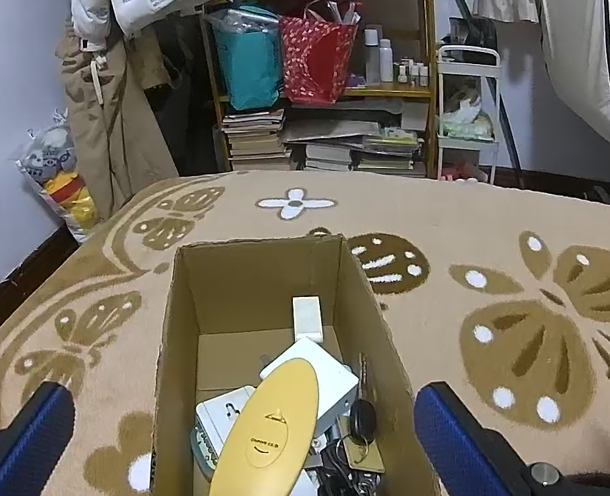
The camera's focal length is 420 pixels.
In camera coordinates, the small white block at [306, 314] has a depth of 35.4 cm.
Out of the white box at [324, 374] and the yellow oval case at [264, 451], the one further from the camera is the white box.
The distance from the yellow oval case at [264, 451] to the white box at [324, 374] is 7.4 cm.
